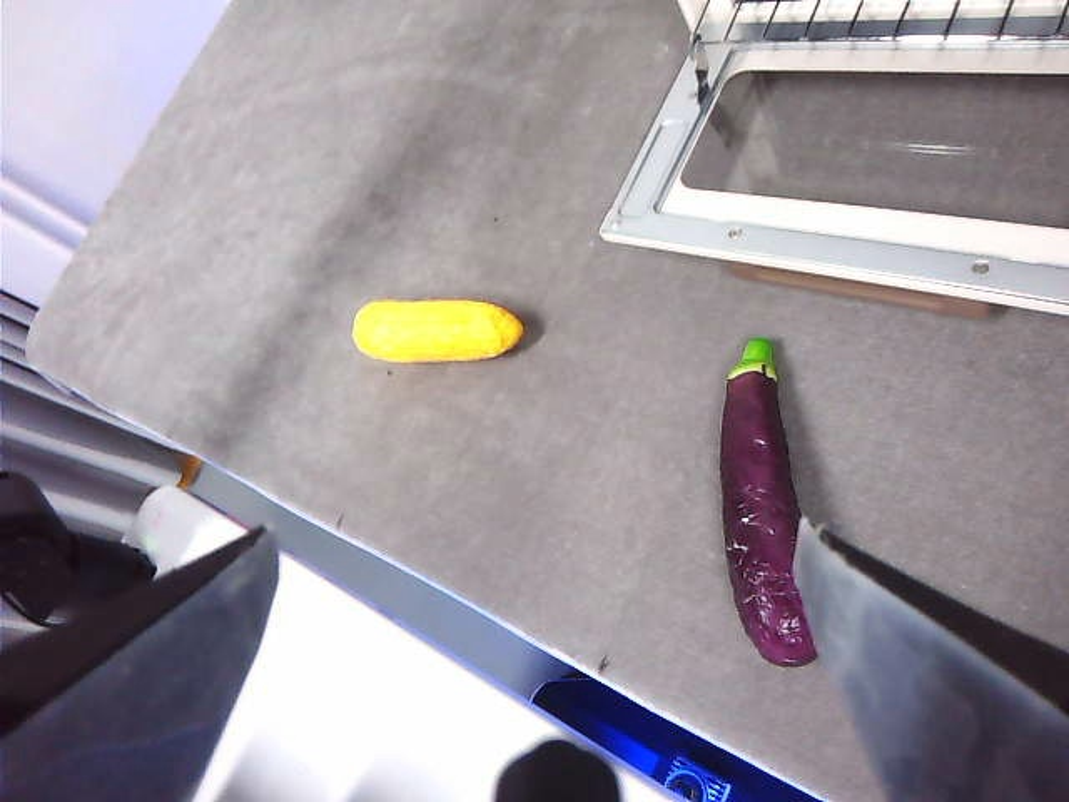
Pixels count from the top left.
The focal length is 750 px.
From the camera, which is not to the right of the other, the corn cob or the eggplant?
the corn cob
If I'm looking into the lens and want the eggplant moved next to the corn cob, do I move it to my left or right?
right
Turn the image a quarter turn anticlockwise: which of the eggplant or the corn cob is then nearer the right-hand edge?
the eggplant
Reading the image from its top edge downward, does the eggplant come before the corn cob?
no
